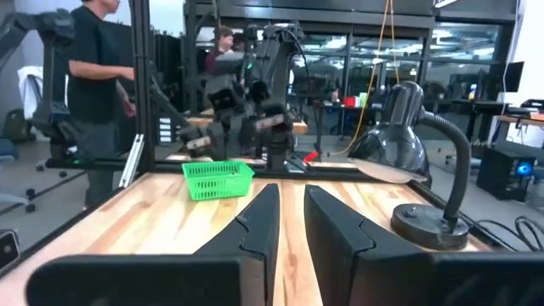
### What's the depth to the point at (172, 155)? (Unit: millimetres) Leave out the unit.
844

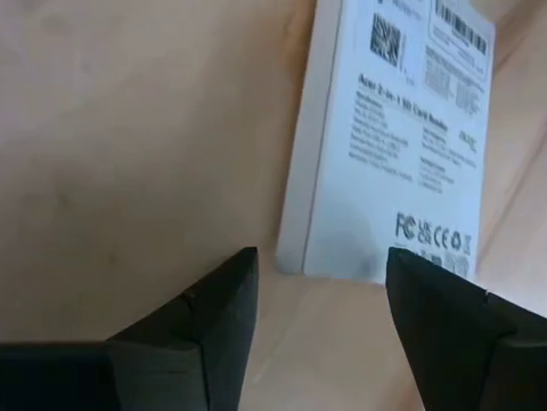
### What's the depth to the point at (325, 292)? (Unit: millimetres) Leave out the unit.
126

